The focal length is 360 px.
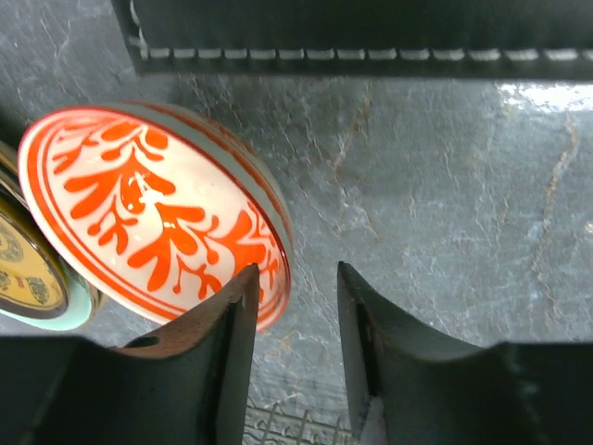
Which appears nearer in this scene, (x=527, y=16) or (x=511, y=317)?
(x=527, y=16)

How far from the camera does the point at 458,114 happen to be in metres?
0.14

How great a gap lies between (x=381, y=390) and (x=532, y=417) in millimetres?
35

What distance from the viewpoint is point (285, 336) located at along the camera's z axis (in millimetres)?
271

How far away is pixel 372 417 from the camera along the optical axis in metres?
0.07

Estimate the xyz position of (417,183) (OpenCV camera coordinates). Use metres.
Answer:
(0.051, -0.018, 0.159)

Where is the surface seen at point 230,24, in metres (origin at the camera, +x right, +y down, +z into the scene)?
(-0.012, -0.034, 0.061)

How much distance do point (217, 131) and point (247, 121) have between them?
3.8 cm

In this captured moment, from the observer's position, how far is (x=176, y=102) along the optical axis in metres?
0.17

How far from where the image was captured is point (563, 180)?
5.53 inches

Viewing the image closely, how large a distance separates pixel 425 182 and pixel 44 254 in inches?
8.44

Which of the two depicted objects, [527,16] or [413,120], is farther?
[413,120]

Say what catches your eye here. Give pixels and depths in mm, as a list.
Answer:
- worktop (445, 204): 162 mm
- red-and-white patterned bowl (153, 218): 186 mm

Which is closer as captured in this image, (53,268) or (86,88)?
(86,88)

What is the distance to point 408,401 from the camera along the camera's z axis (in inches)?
2.16

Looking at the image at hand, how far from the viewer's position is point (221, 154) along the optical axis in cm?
12.0

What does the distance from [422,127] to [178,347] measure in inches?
4.74

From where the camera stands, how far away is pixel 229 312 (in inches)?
3.63
